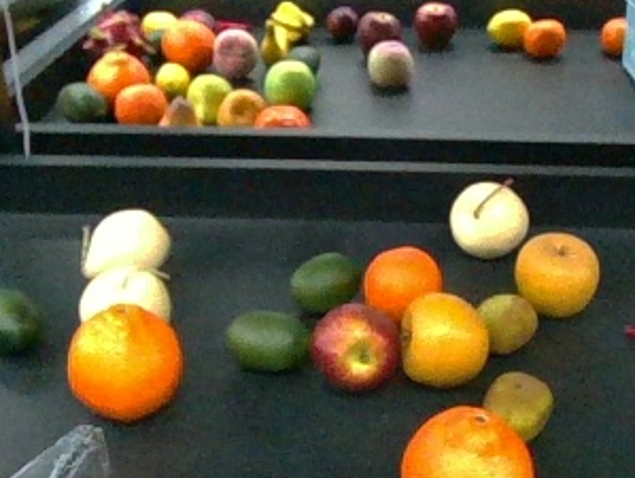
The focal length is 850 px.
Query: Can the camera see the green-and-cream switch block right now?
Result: No.
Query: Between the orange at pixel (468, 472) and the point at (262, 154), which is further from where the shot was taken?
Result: The point at (262, 154).
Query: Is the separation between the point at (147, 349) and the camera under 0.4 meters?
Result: No.
